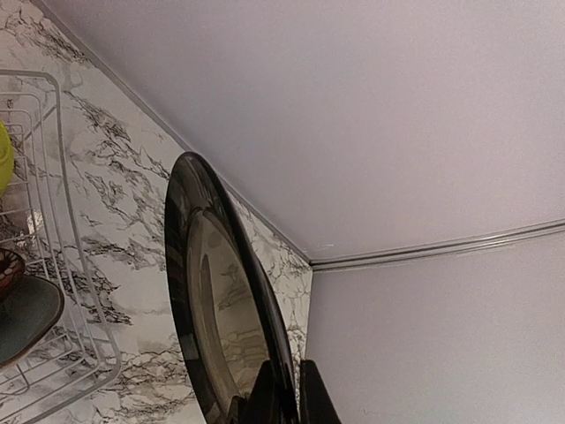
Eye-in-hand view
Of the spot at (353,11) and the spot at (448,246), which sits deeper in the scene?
the spot at (448,246)
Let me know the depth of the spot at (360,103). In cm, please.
approx. 43.4 centimeters
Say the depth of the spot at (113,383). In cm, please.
approx. 31.3 centimeters
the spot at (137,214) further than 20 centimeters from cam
yes
